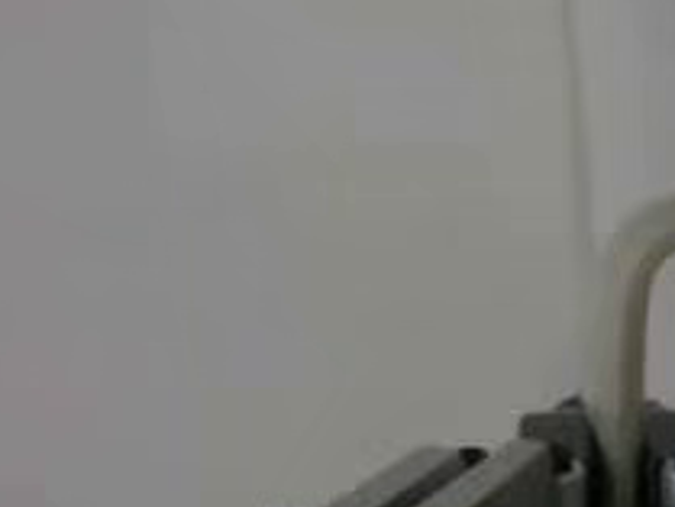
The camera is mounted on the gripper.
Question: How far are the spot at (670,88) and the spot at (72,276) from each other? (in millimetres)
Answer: 357 mm

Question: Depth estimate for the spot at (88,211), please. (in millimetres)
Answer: 622 mm

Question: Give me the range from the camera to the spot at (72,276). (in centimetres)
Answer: 62.9 cm

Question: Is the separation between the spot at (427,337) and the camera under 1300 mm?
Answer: yes

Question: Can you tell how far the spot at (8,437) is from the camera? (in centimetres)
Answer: 64.6 cm

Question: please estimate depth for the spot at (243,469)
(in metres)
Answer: 0.637 m

